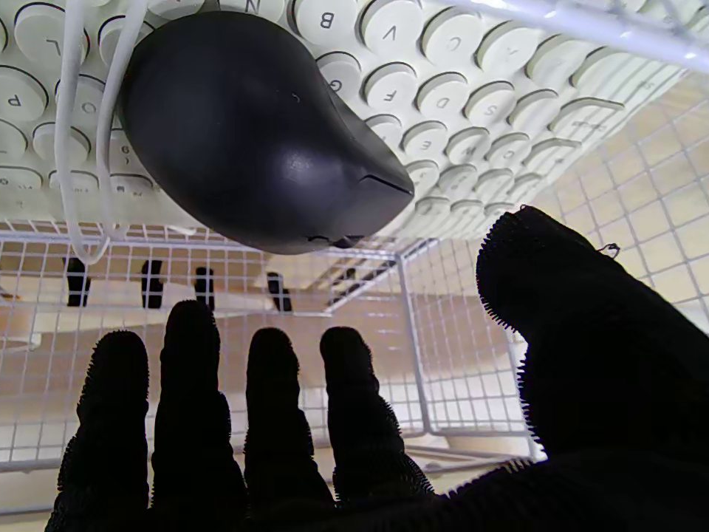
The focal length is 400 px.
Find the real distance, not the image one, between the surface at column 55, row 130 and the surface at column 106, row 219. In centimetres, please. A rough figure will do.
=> Around 5 centimetres, point to point.
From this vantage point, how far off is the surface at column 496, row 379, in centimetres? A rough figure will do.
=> Depth: 55 centimetres.
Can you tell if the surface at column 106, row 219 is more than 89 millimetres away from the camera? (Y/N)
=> Y
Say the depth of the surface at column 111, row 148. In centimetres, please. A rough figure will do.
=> Roughly 12 centimetres.
